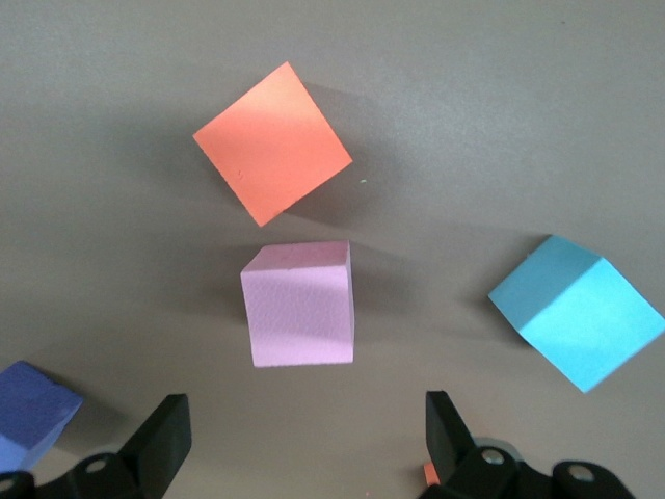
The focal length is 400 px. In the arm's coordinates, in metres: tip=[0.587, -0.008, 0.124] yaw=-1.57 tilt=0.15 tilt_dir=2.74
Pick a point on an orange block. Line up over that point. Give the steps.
Orange block: at (273, 146)
Spot straight below the gripper: (321, 327)
Gap right in the image ≈ -0.024 m
Gap up in the image ≈ 0.100 m
Image right, in the arm's axes = (cos(yaw), sin(yaw)) = (cos(-1.57), sin(-1.57)) = (0.001, -1.000)
Image up, in the arm's axes = (-sin(yaw), cos(yaw)) = (1.000, 0.001)
Move = gap right × image right + gap up × image up = -0.024 × (0.001, -1.000) + 0.100 × (1.000, 0.001) = (0.100, 0.024) m
Goal = tip + move = (0.587, -0.008) + (0.100, 0.024) = (0.687, 0.016) m
Distance to move = √(0.100² + 0.024²) = 0.103 m
Lined up before moving (within 0.02 m)? 0.103 ≥ 0.02, so no
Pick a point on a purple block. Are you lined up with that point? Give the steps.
Purple block: at (296, 285)
Spot straight below the gripper: (321, 327)
Gap right in the image ≈ -0.014 m
Gap up in the image ≈ 0.026 m
Image right, in the arm's axes = (cos(yaw), sin(yaw)) = (cos(-1.57), sin(-1.57)) = (0.001, -1.000)
Image up, in the arm's axes = (-sin(yaw), cos(yaw)) = (1.000, 0.001)
Move = gap right × image right + gap up × image up = -0.014 × (0.001, -1.000) + 0.026 × (1.000, 0.001) = (0.026, 0.014) m
Goal = tip + move = (0.587, -0.008) + (0.026, 0.014) = (0.613, 0.006) m
Distance to move = √(0.026² + 0.014²) = 0.030 m
Lined up (within 0.02 m)? 0.030 ≥ 0.02, so no
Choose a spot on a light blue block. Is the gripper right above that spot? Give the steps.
Light blue block: at (566, 300)
Spot straight below the gripper: (321, 327)
Gap right in the image ≈ 0.135 m
Gap up in the image ≈ 0.016 m
Image right, in the arm's axes = (cos(yaw), sin(yaw)) = (cos(-1.57), sin(-1.57)) = (0.001, -1.000)
Image up, in the arm's axes = (-sin(yaw), cos(yaw)) = (1.000, 0.001)
Move = gap right × image right + gap up × image up = 0.135 × (0.001, -1.000) + 0.016 × (1.000, 0.001) = (0.016, -0.135) m
Goal = tip + move = (0.587, -0.008) + (0.016, -0.135) = (0.603, -0.143) m
Distance to move = √(0.016² + (-0.135)²) = 0.136 m
Lined up (within 0.02 m)? 0.136 ≥ 0.02, so no
